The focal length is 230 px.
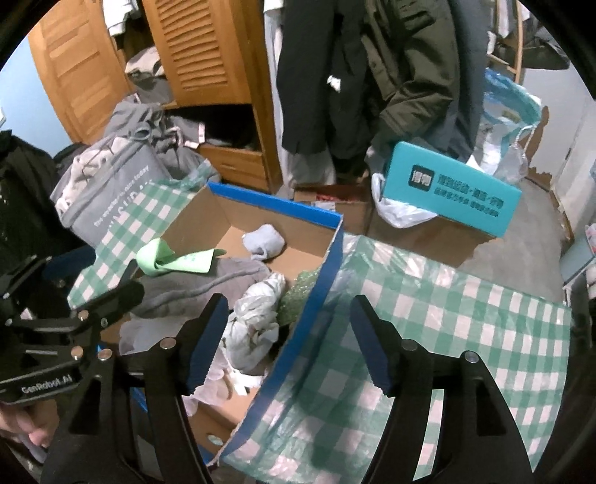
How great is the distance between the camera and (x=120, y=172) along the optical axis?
0.48m

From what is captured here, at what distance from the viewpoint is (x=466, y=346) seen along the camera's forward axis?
25.0cm

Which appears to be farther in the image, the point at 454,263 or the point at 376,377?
the point at 454,263

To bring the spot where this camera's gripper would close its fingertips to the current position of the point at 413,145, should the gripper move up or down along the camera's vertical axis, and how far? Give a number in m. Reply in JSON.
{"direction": "up", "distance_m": 0.231}

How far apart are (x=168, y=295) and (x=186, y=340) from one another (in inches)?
4.75

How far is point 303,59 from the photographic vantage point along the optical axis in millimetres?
396

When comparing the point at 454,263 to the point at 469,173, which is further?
the point at 454,263

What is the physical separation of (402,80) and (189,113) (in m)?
0.90

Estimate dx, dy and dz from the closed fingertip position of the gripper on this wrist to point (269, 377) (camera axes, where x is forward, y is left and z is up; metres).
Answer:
(0.043, 0.018, -0.081)

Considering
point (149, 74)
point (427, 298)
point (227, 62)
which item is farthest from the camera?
point (149, 74)

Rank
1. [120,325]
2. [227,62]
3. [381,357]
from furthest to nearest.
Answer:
[227,62] > [120,325] > [381,357]

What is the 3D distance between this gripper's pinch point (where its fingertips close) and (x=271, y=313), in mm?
94

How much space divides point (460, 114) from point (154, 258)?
0.59m

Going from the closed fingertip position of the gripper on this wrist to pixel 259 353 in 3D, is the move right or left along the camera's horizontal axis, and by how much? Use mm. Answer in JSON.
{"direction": "left", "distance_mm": 27}

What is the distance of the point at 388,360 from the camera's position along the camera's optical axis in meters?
0.07

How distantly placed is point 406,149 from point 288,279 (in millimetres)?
350

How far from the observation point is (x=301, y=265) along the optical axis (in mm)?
358

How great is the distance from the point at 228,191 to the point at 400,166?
1.151 feet

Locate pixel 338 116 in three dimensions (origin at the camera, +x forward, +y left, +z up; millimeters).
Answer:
(482, -120, 297)

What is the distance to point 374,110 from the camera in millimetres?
496

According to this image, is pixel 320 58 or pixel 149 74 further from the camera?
pixel 149 74

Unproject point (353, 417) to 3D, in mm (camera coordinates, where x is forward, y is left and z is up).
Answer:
(224, -84, -228)

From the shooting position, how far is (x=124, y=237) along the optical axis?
0.46 meters

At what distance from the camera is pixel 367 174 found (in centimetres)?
82.6

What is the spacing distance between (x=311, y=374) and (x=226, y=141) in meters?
1.01

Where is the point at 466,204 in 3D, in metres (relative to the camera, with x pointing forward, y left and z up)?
(0.396, -0.398, 0.081)

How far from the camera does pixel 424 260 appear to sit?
0.32 m
